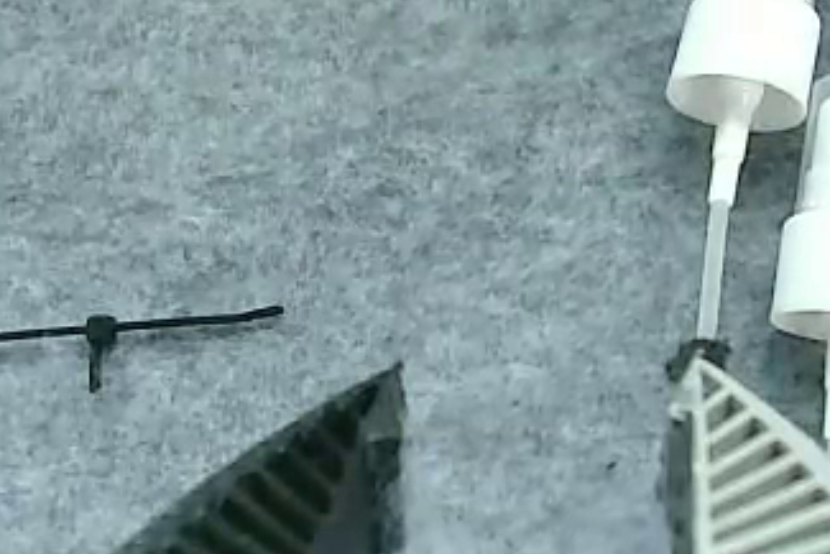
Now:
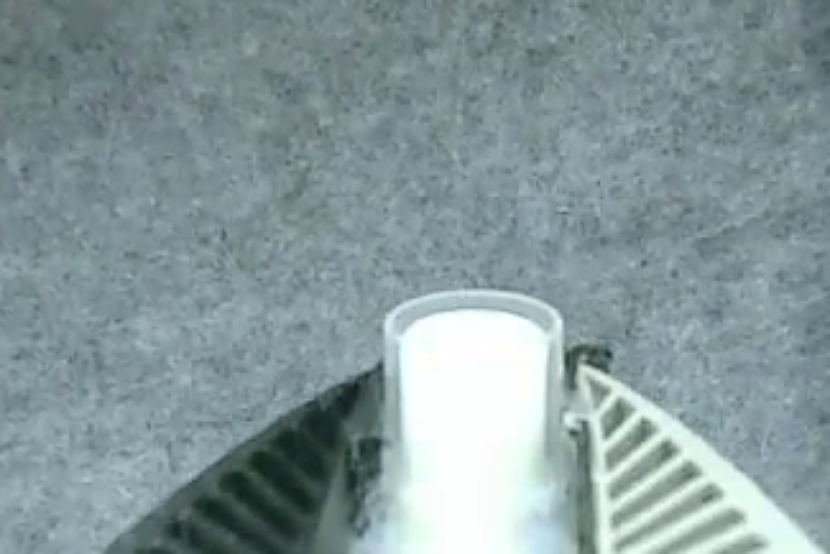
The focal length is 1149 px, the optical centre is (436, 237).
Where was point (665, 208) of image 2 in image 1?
[594, 5]
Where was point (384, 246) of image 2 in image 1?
[235, 9]
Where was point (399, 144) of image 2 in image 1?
out of view
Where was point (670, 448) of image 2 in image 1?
on the gripper
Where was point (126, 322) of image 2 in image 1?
out of view
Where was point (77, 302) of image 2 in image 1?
out of view
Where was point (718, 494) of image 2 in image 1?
on the gripper
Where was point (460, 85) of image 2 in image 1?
out of view
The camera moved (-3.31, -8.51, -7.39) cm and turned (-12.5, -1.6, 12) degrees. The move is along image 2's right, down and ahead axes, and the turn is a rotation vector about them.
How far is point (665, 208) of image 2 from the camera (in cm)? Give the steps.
Same point in image 1: (594, 5)
Lens distortion: small
Without the rotation = (594, 5) rotated by (12.5, 1.6, -12) degrees = (556, -307)
Parallax in y = -307 - 208 = -515 px
Pixels from centre = -307 - 237 = -544 px
Depth = (focal length × move down - pixels from centre × move ahead) / parallax = (1149 × (-8.51) - (-544) × (-7.39)) / (-515) = (-9777.99 - 4020.16) / (-515) = -13798.15 / (-515) = 26.8 cm
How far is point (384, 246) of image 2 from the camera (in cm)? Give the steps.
Same point in image 1: (235, 9)
Lens distortion: small
Without the rotation = (235, 9) rotated by (12.5, 1.6, -12) degrees = (183, -216)
Parallax in y = -216 - 246 = -462 px
Pixels from centre = -216 - 237 = -453 px
Depth = (focal length × move down - pixels from centre × move ahead) / parallax = (1149 × (-8.51) - (-453) × (-7.39)) / (-462) = (-9777.99 - 3347.67) / (-462) = -13125.66 / (-462) = 28.4 cm
